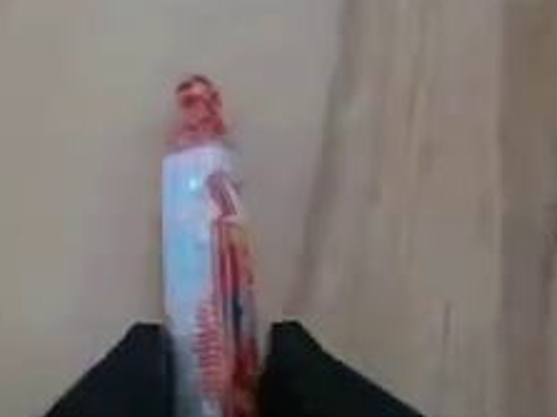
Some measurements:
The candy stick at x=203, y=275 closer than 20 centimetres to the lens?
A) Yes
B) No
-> A) Yes
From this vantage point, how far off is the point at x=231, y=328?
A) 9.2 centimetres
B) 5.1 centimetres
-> A) 9.2 centimetres
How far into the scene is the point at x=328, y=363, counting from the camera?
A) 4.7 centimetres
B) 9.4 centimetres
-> B) 9.4 centimetres
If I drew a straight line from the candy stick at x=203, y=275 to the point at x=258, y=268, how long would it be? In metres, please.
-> 0.010 metres.
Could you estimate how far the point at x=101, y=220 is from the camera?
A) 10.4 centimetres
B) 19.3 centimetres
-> A) 10.4 centimetres
